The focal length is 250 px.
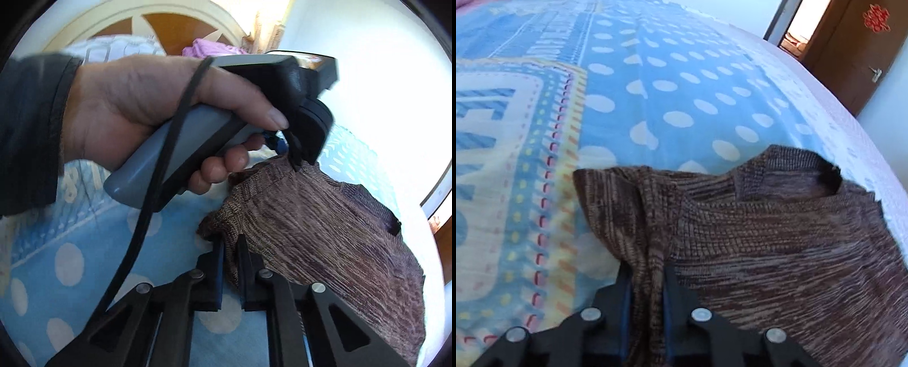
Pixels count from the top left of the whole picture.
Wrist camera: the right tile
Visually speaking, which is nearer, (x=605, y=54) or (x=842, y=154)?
(x=605, y=54)

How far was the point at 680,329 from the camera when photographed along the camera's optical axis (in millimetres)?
69

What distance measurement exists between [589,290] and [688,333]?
0.068 meters

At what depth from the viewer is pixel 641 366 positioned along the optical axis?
8.4 cm

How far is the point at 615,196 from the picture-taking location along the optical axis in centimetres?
12.8

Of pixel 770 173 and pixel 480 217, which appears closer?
pixel 480 217

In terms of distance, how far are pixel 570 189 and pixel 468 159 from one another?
85 mm

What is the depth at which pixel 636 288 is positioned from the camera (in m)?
0.107

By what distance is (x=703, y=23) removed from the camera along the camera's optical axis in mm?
714

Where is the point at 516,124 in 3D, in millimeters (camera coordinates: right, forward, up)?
(-128, 159, 50)

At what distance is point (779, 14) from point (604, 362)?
2.560m

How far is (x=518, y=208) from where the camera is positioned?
12.1cm

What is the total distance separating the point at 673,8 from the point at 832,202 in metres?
0.954

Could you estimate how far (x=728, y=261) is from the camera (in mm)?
147

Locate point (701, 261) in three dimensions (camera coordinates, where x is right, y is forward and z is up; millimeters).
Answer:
(12, 138, -45)

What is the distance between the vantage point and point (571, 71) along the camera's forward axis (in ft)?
0.758

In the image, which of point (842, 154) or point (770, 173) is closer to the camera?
point (770, 173)
